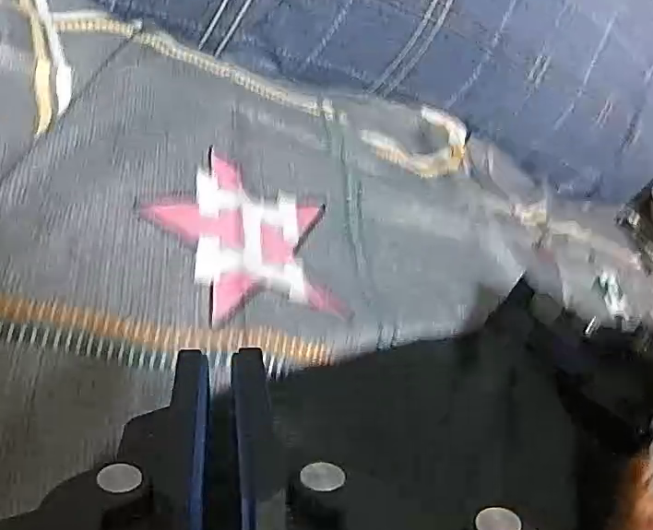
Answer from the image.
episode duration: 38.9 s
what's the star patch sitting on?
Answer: grey stitched fabric
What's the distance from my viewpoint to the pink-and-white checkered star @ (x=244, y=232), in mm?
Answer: 262 mm
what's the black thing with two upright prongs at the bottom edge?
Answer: the gripper's jaws
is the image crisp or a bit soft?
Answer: a bit soft and blurry
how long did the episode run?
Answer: 38.9 s
